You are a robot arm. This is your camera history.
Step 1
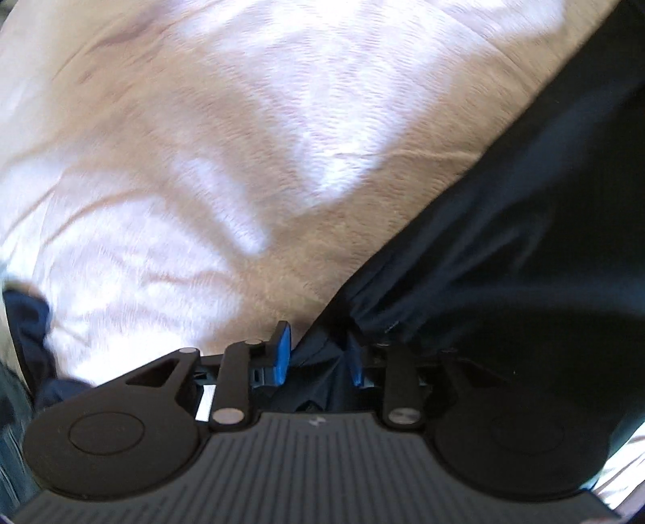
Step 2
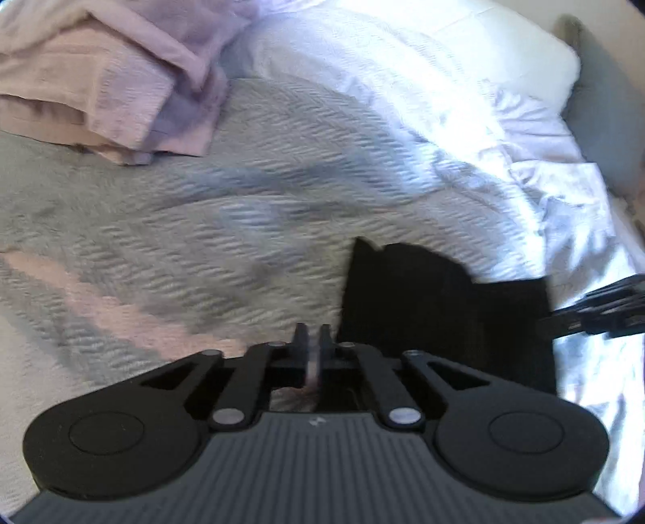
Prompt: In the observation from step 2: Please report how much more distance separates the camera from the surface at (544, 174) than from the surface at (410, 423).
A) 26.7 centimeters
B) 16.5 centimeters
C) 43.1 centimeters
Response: A)

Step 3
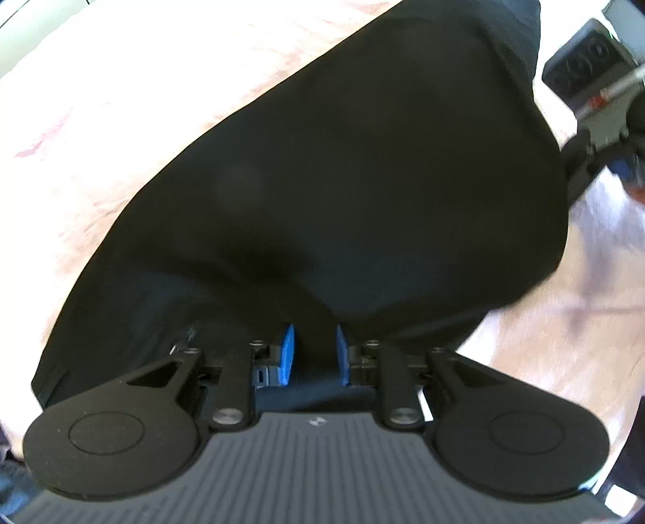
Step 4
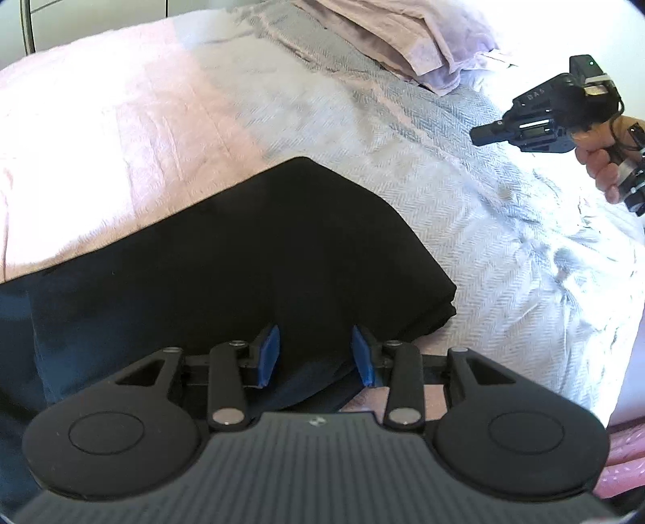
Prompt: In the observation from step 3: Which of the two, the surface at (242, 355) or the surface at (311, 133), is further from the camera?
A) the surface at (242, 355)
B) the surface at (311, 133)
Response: B)

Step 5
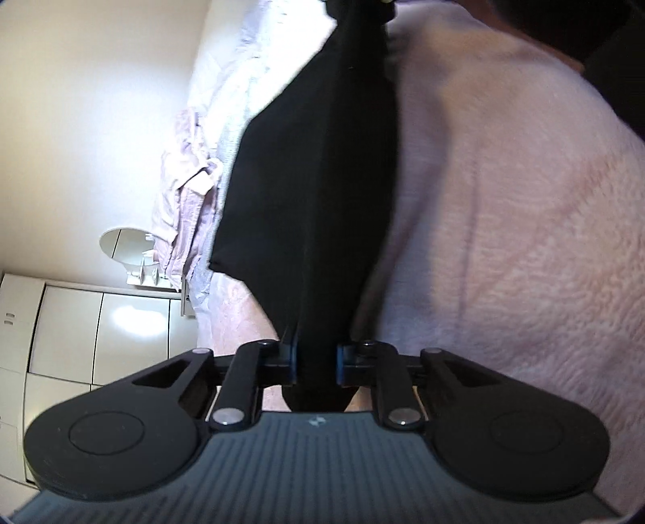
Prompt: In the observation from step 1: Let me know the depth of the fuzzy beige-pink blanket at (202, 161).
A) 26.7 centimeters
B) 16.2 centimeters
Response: B)

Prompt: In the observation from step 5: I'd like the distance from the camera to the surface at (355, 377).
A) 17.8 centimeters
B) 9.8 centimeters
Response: B)

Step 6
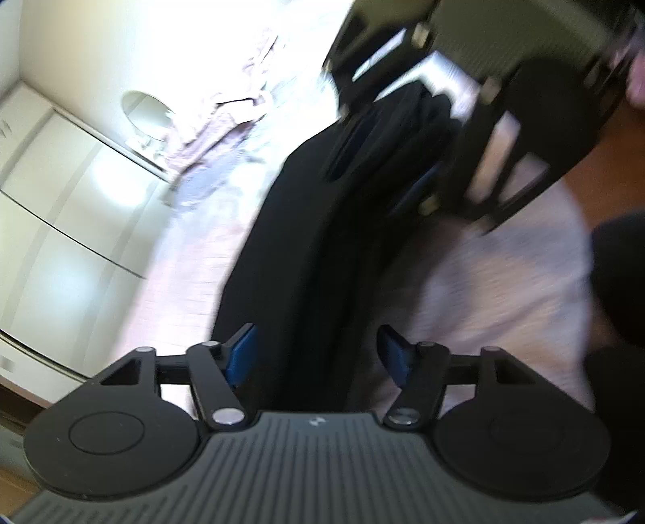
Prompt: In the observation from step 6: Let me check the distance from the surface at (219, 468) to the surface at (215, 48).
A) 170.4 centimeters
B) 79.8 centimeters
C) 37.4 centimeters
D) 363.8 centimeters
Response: A)

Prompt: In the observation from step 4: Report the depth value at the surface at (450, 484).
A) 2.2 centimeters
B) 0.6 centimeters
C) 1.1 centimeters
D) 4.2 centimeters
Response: D)

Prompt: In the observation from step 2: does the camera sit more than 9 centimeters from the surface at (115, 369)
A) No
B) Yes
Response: B)

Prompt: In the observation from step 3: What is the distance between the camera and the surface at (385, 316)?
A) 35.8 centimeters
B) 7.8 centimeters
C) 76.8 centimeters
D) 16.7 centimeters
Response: D)

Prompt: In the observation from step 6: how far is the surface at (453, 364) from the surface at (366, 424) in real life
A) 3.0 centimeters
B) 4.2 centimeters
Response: B)

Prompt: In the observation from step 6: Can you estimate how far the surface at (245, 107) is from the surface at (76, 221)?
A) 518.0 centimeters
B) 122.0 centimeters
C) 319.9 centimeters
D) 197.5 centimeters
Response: D)

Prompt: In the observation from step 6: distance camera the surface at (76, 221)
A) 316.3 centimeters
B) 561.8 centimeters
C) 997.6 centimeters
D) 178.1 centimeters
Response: D)

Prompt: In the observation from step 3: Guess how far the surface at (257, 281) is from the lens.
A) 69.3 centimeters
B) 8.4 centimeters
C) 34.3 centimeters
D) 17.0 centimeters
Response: D)

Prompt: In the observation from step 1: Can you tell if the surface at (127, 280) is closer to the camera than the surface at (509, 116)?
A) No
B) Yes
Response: A)

